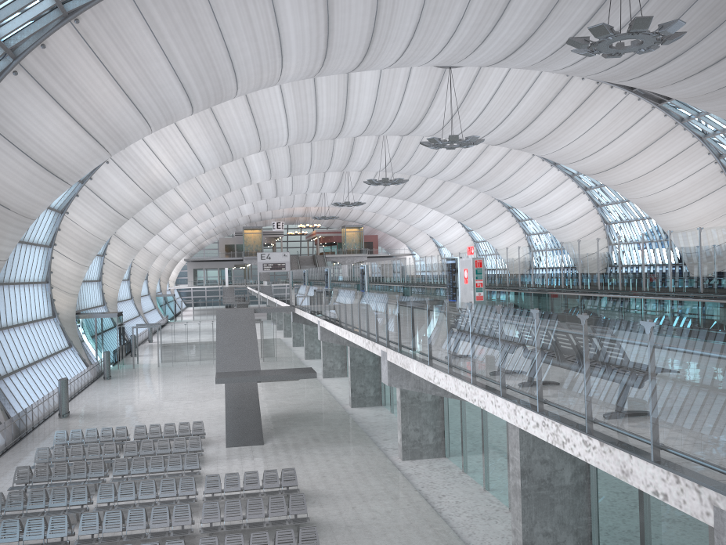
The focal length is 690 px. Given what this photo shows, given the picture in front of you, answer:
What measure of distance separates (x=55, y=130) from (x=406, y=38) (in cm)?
1495

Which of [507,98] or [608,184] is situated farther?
[608,184]

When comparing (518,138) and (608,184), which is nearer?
(518,138)

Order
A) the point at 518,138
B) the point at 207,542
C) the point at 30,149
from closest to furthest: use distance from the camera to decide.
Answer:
the point at 207,542, the point at 30,149, the point at 518,138

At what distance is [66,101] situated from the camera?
2540cm

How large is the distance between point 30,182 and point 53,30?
22.3 ft

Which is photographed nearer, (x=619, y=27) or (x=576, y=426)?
(x=576, y=426)

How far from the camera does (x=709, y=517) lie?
4.61 m

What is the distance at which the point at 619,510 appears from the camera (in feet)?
44.7

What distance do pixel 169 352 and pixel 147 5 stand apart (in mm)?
31892

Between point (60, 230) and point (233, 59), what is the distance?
21028mm

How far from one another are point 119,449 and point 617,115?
38.7m

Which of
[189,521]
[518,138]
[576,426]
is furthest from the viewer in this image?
[518,138]

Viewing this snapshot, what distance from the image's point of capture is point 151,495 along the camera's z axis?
19.2 metres

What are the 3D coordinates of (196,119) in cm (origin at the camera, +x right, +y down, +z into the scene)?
(-1014, -935, 4237)

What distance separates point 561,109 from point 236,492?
36761mm

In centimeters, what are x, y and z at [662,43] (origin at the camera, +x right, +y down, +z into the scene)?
(1050, -802, 2422)

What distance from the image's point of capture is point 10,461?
82.8 ft

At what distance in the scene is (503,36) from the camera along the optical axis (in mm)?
31459

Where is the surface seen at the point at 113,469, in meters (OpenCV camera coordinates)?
(-7.73, 6.09, 21.56)

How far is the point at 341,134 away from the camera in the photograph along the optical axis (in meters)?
50.5

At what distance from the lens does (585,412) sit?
242 inches

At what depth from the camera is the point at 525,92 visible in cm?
4632
